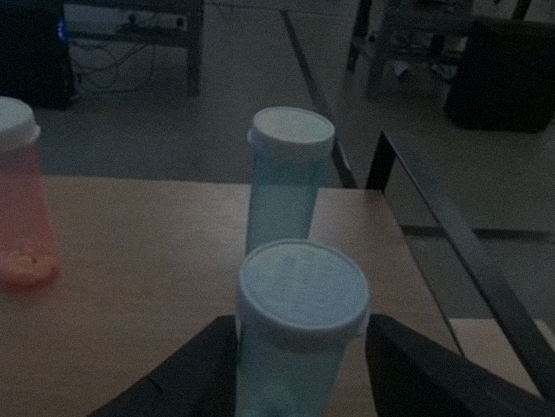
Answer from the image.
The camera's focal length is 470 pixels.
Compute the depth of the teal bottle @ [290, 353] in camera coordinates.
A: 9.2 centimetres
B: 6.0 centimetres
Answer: A
